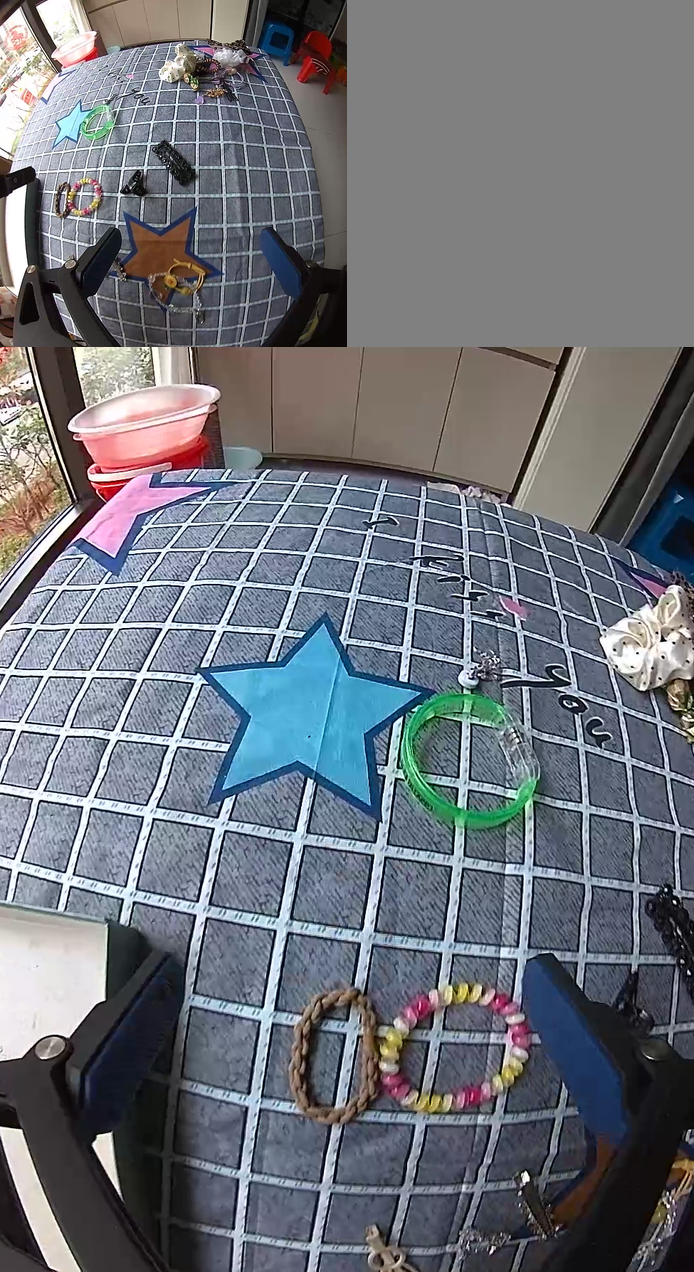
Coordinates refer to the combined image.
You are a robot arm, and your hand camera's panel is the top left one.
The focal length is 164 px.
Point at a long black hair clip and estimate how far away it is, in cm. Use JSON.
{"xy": [173, 162], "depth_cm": 24.7}
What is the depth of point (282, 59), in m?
1.161
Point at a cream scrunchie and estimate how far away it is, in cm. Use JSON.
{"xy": [178, 65], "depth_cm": 26.6}
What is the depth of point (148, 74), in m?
0.316
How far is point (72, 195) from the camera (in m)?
0.236
